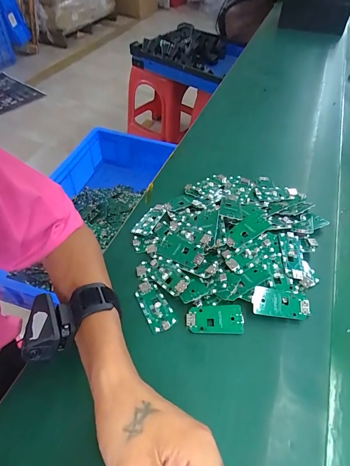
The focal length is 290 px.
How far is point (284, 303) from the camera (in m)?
0.332
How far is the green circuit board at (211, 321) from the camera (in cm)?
33.1
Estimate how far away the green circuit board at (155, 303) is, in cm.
34.5
